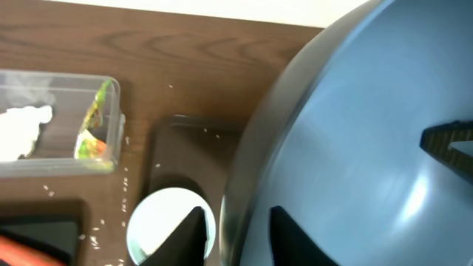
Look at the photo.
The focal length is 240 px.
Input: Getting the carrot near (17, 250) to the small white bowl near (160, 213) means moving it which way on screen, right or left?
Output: Right.
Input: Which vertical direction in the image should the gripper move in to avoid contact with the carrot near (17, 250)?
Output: Up.
